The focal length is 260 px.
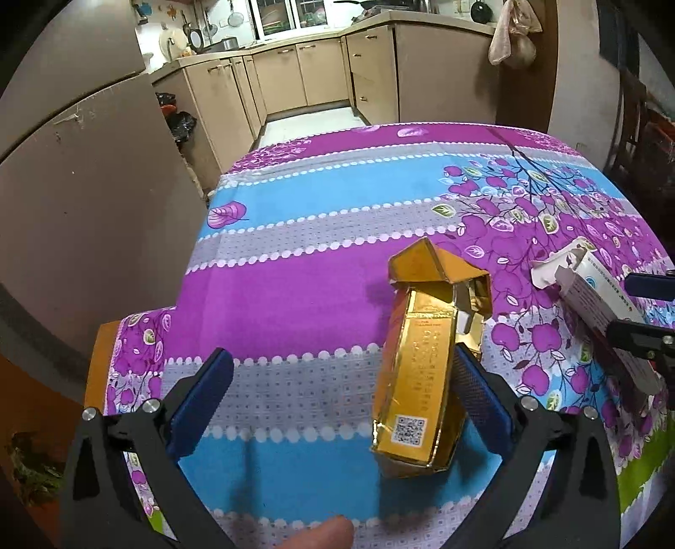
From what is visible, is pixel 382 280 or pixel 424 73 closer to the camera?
pixel 382 280

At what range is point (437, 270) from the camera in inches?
4.12

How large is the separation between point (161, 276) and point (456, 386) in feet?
1.986

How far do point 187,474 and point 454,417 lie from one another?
5.65 inches

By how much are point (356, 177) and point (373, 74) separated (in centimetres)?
130.0

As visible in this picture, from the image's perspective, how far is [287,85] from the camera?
1.874 meters

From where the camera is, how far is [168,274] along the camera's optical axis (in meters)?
0.517

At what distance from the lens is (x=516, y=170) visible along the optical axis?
227 mm

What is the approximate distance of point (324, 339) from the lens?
141mm

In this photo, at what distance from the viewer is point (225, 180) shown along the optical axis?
0.265 metres

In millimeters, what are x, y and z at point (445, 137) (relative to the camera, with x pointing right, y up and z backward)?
(141, 187, -285)

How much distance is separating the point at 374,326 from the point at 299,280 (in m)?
0.059

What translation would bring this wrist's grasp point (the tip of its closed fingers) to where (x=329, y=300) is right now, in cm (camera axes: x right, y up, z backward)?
(-0.6, 2.1, -2.5)

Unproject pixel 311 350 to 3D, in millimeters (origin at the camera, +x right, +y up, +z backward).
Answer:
(-15, -39, -138)

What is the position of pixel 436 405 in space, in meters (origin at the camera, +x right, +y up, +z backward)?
(0.034, -0.045, -0.079)

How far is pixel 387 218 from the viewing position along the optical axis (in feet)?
0.637

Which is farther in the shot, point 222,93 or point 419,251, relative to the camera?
point 222,93

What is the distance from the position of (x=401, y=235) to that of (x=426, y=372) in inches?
4.55

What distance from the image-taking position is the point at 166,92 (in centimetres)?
64.6

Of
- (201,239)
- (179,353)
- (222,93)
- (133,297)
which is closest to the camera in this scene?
(179,353)

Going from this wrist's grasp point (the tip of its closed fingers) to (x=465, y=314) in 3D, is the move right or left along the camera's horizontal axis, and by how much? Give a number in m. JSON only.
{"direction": "right", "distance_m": 0.058}

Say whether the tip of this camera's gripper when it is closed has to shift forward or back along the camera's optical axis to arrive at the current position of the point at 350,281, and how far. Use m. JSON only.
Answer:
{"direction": "forward", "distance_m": 0.032}

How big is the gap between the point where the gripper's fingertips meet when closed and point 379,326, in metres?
0.027

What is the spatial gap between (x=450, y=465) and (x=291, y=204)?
0.225 m

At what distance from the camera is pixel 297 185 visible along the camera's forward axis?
9.52 inches

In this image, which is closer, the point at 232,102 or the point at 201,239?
the point at 201,239

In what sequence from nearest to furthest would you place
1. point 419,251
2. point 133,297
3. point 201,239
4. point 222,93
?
point 419,251, point 201,239, point 133,297, point 222,93
